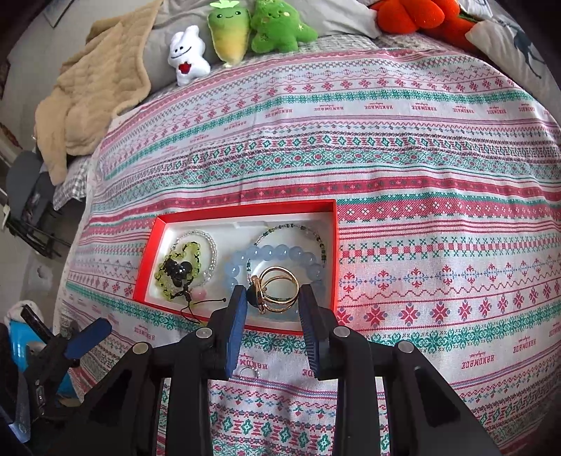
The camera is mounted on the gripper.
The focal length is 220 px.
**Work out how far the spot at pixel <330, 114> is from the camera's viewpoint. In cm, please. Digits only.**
25.0

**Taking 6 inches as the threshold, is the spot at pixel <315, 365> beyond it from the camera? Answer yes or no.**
No.

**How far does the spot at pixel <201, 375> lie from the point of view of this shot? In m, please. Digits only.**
0.056

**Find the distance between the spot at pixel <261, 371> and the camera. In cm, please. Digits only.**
16.1

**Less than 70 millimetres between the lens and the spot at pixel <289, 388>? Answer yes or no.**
No.

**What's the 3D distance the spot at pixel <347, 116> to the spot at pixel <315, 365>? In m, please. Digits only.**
0.284

